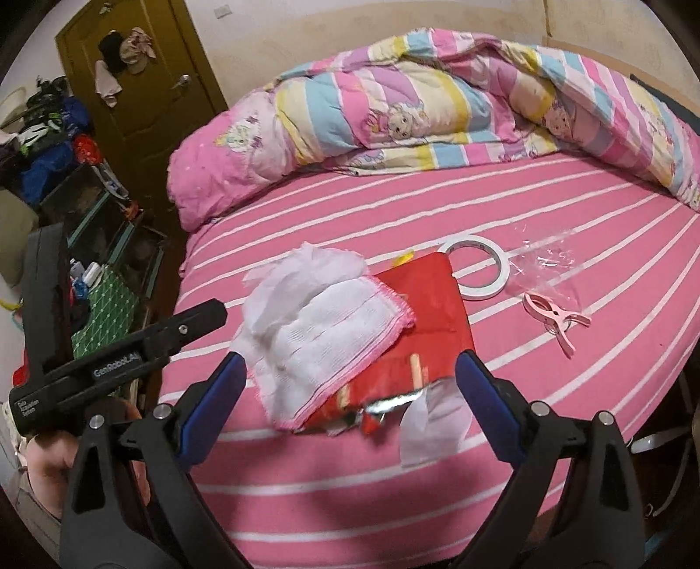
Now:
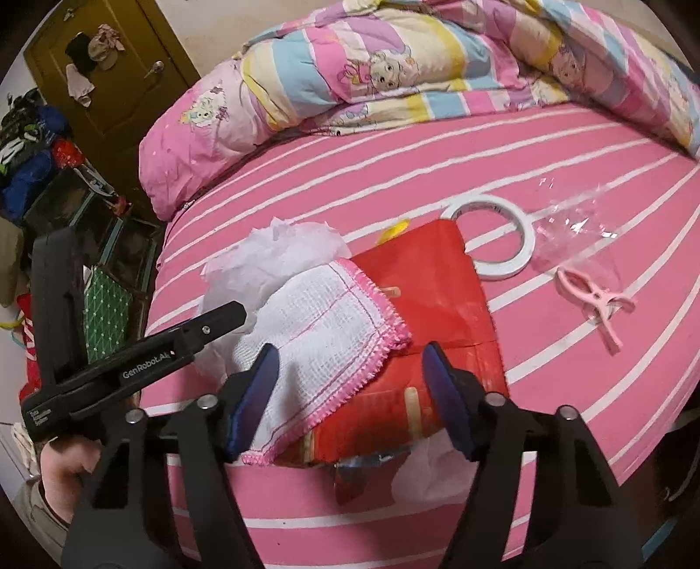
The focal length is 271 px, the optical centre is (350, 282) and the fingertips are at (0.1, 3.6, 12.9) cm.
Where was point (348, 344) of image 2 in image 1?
[376, 325]
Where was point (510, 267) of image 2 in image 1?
[487, 291]
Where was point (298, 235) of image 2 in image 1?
[330, 256]
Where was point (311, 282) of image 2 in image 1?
[347, 288]
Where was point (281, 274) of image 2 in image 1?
[323, 282]
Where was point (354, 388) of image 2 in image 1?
[380, 351]
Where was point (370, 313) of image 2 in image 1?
[391, 306]
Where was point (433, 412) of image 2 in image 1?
[429, 370]
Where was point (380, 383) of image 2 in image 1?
[396, 349]
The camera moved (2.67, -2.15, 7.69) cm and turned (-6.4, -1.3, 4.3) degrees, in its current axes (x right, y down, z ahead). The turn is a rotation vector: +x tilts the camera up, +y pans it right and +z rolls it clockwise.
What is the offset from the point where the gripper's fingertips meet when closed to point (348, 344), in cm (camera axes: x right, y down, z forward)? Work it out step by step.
Match in image 1: (376, 325)
Lens distortion: small
Without the rotation = (376, 325) rotated by (6.4, 1.3, -4.3) degrees = (384, 292)
Shift in y = 292 - 344 = -52 px
Pixels from centre = 292 - 282 = 10 px
Depth = (focal length * move down - pixels from centre * move ahead) / shift = (271 * (-2.15) - 10 * 7.69) / (-52) = (-582.65 - 76.9) / (-52) = -659.55 / (-52) = 12.7 cm
Right of the camera = (x - centre x) * depth / focal length = (348 - 350) * 12.7 / 271 = -0.1 cm
Down from the camera = (y - centre y) * depth / focal length = (344 - 282) * 12.7 / 271 = 2.9 cm
From the fingertips = (right, down, depth) - fingertips = (-0.1, 2.9, 12.7) - (0.1, 3.6, 12.9) = (-0.2, -0.7, -0.2) cm
Between the fingers? yes
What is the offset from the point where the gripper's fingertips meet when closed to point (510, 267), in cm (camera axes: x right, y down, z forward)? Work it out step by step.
Match in image 1: (487, 291)
Lens distortion: too large to triangulate
Estimated depth ~ 21.5 cm
Right of the camera ~ 14.5 cm
Down from the camera ~ -1.3 cm
From the fingertips = (right, down, depth) - fingertips = (14.5, -1.3, 21.5) - (0.1, 3.6, 12.9) = (14.4, -4.9, 8.6) cm
Between the fingers? no
